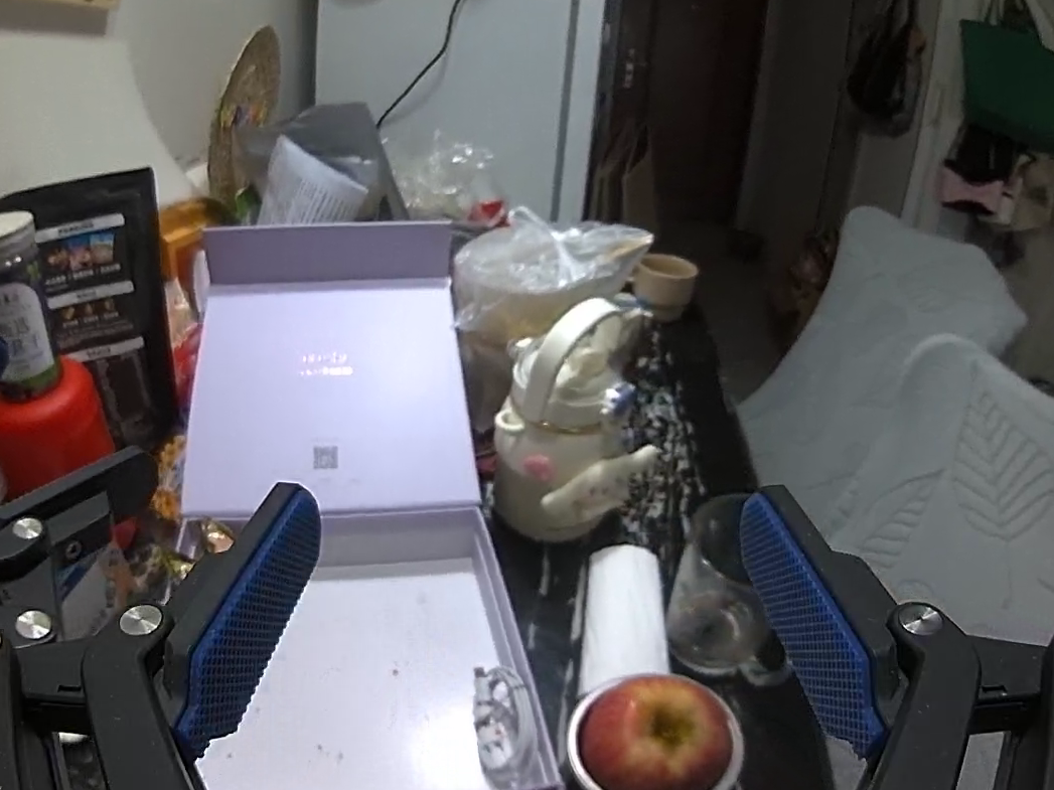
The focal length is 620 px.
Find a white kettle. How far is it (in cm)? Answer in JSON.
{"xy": [569, 468], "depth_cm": 42.3}
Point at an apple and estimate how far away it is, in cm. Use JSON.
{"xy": [652, 741], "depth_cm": 25.0}
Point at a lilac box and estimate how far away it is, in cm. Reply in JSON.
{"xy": [328, 363], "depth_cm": 47.8}
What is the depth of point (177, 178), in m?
0.610
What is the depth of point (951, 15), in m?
1.353
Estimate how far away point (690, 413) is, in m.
0.663
